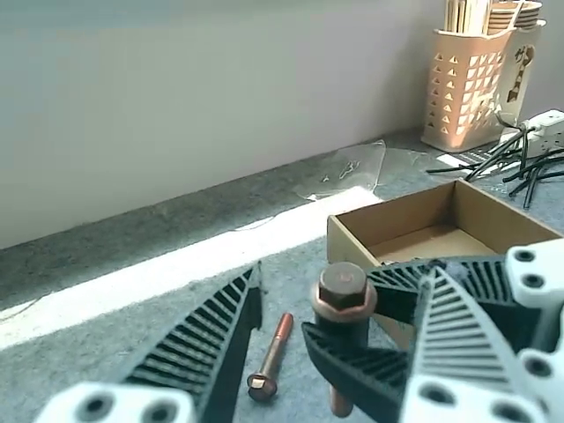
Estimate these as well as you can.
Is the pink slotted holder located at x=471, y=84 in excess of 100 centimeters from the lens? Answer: No.
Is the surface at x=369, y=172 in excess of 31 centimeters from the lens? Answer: Yes.
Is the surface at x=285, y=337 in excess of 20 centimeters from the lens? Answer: Yes.
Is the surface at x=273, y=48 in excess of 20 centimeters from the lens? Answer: Yes.
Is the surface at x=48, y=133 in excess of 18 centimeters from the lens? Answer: Yes.
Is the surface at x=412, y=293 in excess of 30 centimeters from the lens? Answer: No.
